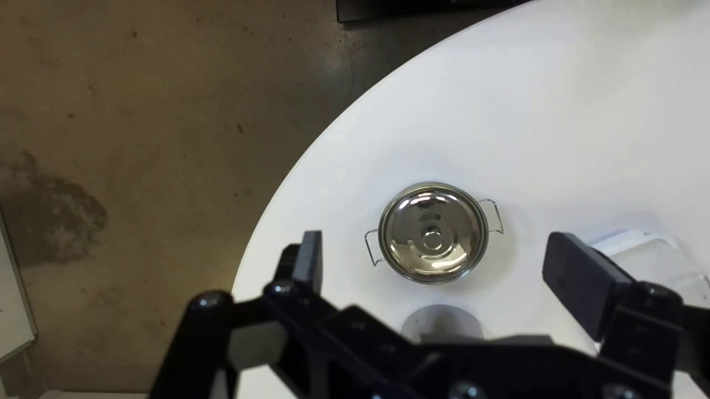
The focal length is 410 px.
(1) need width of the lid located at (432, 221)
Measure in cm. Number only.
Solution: 9.2
